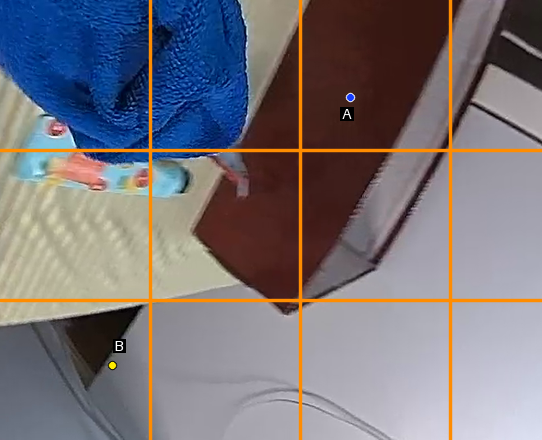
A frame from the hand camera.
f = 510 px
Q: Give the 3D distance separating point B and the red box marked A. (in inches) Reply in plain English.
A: Estimated: 21.1 inches.
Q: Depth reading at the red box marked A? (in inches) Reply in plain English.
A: I'd say 12.5 inches.
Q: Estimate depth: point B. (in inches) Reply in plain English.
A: Looks like 26.9 inches.
